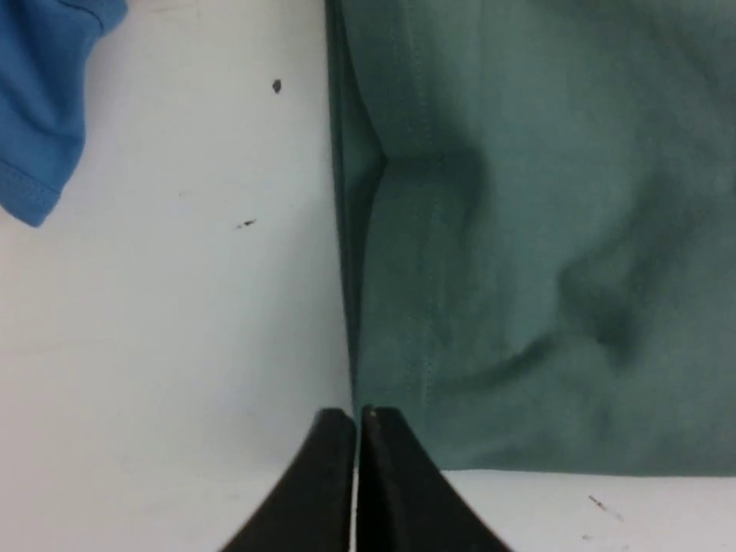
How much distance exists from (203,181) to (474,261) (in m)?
0.09

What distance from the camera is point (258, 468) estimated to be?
0.794 feet

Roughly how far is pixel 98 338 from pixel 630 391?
0.18m

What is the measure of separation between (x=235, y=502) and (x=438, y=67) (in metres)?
0.16

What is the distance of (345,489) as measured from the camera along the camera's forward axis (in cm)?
8.8

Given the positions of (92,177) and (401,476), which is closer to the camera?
(401,476)

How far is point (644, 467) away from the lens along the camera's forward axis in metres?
0.23

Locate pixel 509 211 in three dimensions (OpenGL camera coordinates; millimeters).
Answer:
(45, 21, -225)

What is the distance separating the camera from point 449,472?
238 mm

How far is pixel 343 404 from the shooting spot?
0.24 metres

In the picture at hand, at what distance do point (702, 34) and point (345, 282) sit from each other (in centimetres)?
13.2

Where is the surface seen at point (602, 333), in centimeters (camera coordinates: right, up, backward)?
(7.6, -1.9, -22.9)

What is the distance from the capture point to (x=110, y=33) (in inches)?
8.90

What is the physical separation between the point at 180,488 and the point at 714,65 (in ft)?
0.73

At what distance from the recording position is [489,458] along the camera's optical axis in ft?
0.77

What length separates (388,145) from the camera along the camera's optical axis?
0.23 m

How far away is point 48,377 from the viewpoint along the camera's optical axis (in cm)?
24.1

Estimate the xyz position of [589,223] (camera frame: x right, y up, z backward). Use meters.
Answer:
(0.070, 0.017, -0.224)

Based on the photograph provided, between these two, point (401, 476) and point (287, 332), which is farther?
point (287, 332)

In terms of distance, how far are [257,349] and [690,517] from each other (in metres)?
0.16
